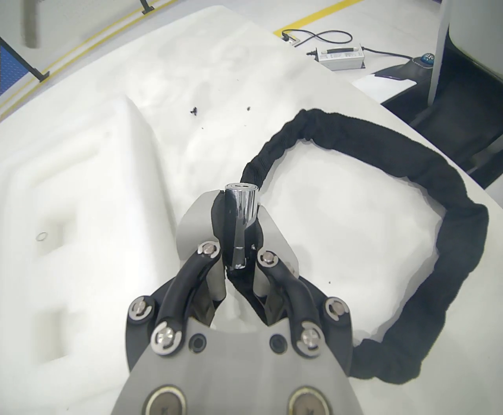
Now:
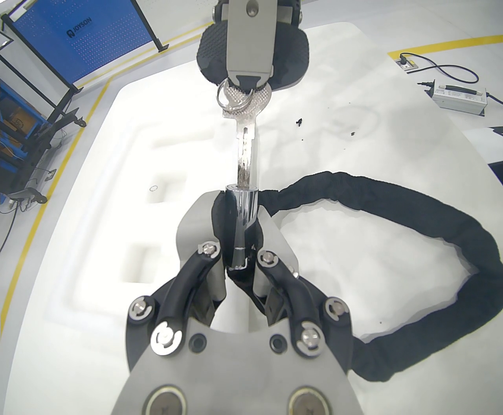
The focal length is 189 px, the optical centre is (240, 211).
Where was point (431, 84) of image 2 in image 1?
[315, 52]
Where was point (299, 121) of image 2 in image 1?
[194, 110]
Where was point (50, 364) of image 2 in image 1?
out of view
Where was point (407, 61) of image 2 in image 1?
[289, 37]
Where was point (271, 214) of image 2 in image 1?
hidden
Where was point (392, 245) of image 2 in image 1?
[315, 202]
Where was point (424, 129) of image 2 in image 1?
[311, 86]
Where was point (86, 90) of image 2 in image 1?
out of view
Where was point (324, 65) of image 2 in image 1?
[204, 49]
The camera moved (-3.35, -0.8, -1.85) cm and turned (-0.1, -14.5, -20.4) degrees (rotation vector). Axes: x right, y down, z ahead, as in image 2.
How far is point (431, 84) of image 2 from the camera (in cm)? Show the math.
Match in image 1: (315, 52)
Lens distortion: too large to triangulate
Estimated depth ~ 89.3 cm
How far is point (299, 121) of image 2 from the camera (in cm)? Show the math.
Match in image 1: (194, 110)
Lens distortion: small
Without the rotation = (194, 110) rotated by (0.1, 14.5, 20.4) degrees = (279, 109)
Parallax in x = 279 - 299 = -20 px
Pixels from centre = 279 - 240 = 39 px
Depth = (focal length * move right - pixels from centre * move ahead) / parallax = (189 * (-3.35) - 39 * (-1.85)) / (-20) = (-633.15 - (-72.15)) / (-20) = -561 / (-20) = 28.1 cm
